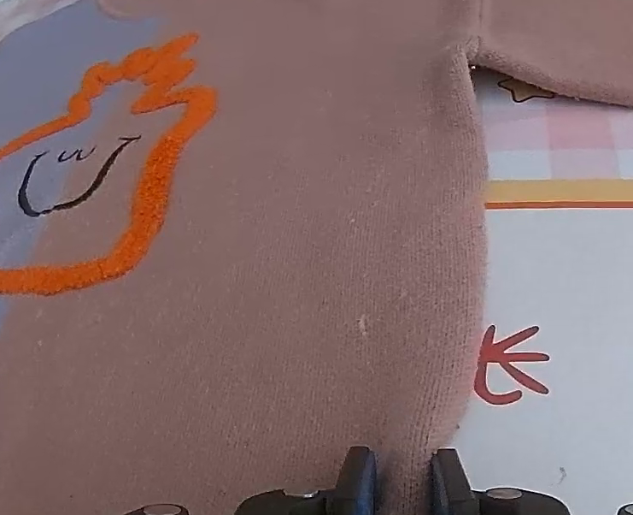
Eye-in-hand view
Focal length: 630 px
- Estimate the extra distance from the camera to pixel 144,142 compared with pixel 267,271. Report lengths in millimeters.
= 85
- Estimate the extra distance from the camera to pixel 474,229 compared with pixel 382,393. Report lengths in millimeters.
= 32
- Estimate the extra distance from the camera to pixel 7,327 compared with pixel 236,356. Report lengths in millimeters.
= 43
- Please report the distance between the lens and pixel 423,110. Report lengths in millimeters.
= 249
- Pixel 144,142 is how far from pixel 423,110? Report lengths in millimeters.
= 130
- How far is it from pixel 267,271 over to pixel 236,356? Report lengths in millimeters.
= 29
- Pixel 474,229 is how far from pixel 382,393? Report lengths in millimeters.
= 66
